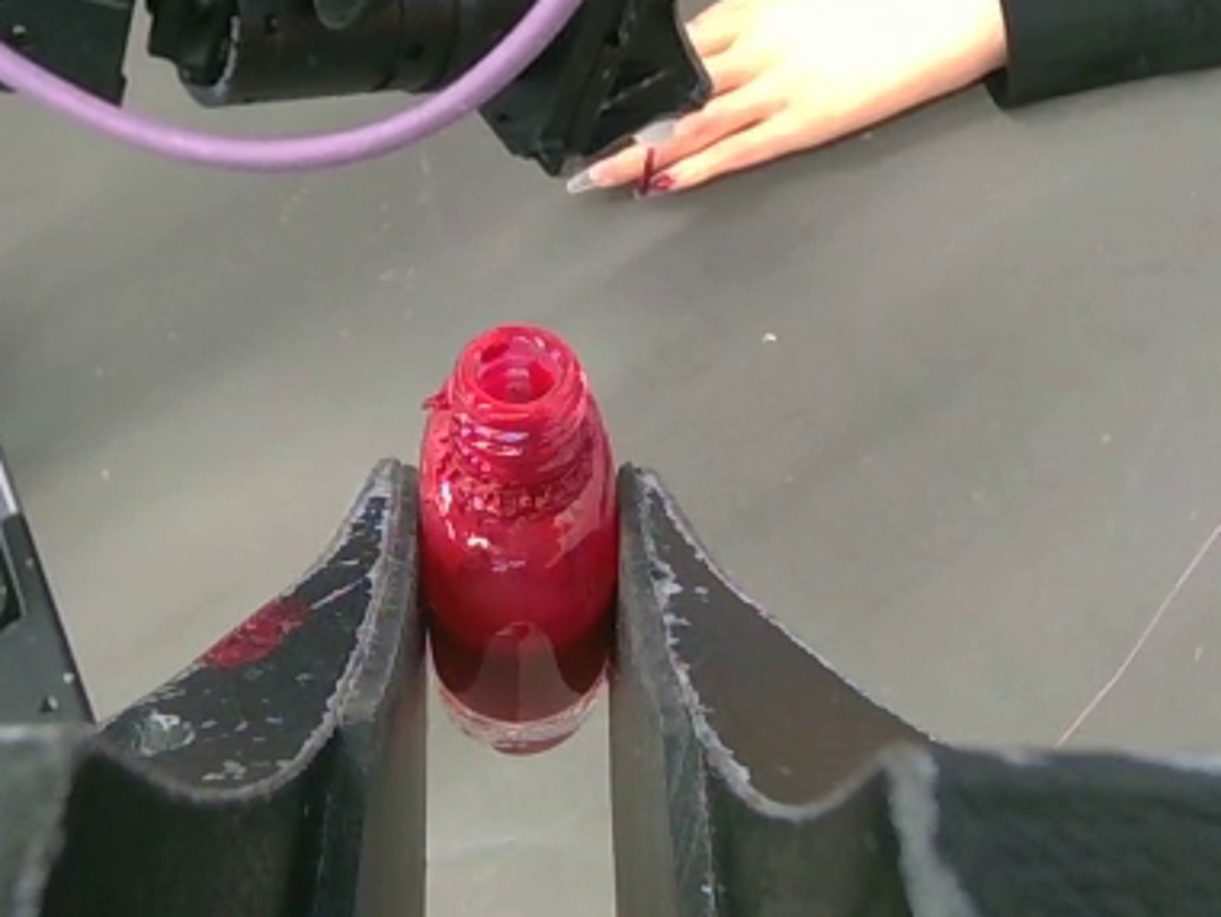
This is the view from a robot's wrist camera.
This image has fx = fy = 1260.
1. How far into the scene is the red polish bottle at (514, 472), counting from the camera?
11.8 centimetres
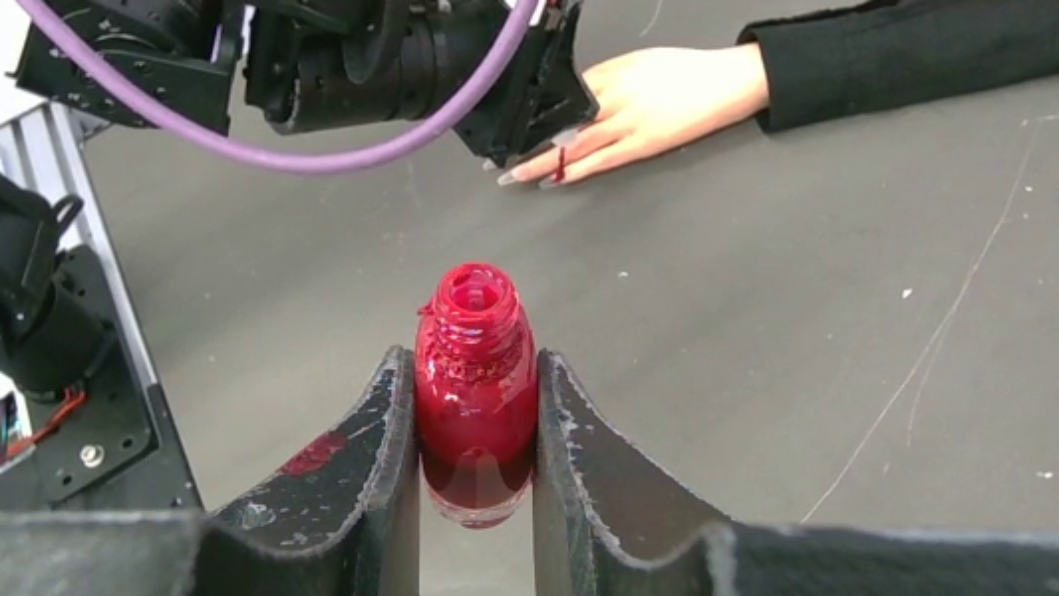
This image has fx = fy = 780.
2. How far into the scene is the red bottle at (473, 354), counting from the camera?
11.7 centimetres
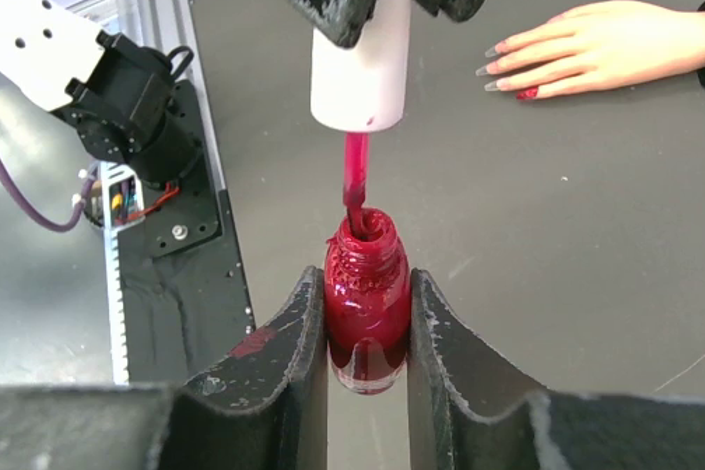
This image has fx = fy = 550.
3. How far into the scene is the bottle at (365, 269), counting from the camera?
11.4 centimetres
